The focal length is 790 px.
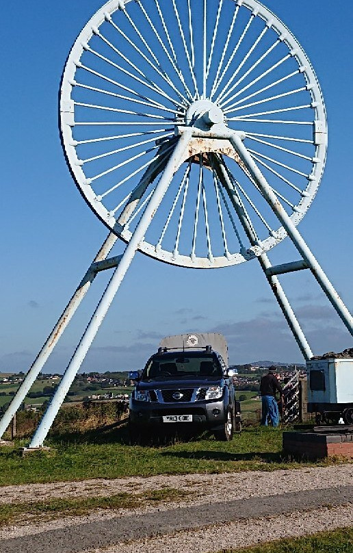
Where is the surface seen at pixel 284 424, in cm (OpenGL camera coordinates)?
(273, -372, -1991)

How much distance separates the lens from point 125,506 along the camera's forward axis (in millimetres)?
8180

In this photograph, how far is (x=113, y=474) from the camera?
1080 cm

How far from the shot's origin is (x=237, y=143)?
17969 millimetres

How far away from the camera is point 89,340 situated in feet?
50.0

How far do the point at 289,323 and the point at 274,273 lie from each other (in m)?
1.36

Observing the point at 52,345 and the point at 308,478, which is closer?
the point at 308,478

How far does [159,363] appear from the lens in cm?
1684

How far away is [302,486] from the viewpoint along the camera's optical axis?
8984mm

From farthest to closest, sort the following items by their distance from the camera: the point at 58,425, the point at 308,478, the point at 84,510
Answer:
the point at 58,425 → the point at 308,478 → the point at 84,510

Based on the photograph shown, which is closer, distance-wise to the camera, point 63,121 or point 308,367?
point 308,367

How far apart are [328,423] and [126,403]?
23.2ft

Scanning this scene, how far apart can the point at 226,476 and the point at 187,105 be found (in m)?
10.3

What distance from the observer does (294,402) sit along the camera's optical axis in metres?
23.0

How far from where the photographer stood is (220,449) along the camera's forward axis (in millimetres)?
13359

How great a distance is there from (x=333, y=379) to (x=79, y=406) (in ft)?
30.0

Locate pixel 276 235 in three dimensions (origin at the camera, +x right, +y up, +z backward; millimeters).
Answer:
(2402, 999, -19109)

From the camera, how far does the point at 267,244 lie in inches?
751

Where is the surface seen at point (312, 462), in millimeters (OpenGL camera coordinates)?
(1912, -2615, -11148)

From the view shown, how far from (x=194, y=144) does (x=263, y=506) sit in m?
11.1

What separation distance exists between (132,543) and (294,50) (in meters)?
15.6

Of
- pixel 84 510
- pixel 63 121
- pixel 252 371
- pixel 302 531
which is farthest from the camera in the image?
pixel 252 371

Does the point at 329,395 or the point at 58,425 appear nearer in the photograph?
the point at 329,395
